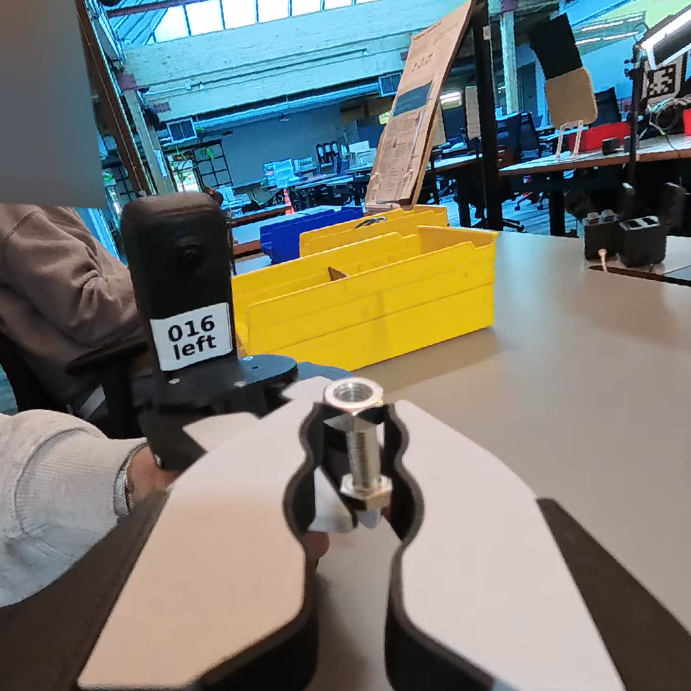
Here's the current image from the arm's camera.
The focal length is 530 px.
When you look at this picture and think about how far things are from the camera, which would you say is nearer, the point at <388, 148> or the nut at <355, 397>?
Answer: the nut at <355, 397>
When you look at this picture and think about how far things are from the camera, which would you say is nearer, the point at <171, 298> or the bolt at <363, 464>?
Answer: the bolt at <363, 464>
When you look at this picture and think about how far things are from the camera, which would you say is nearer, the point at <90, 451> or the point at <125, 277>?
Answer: the point at <90, 451>
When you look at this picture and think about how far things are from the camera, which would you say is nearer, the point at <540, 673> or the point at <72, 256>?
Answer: the point at <540, 673>
